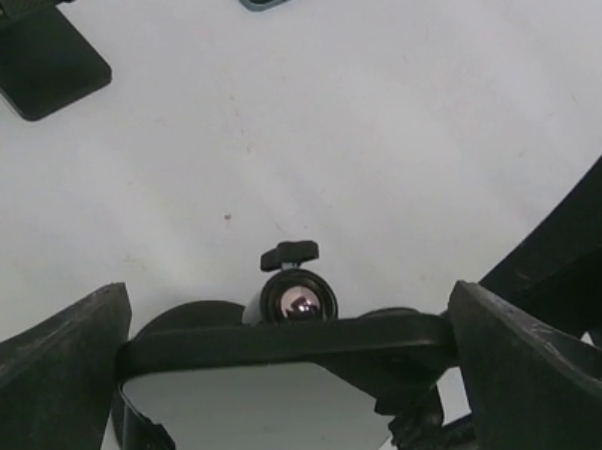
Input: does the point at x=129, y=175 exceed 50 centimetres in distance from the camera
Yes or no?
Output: No
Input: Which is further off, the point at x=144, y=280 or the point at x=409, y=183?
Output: The point at x=409, y=183
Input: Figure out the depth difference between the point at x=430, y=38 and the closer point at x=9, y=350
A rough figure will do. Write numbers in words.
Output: Forty-three centimetres
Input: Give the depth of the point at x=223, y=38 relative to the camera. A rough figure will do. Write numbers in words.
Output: Forty-six centimetres
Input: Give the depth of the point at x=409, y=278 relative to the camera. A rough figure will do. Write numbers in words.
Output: Forty-one centimetres
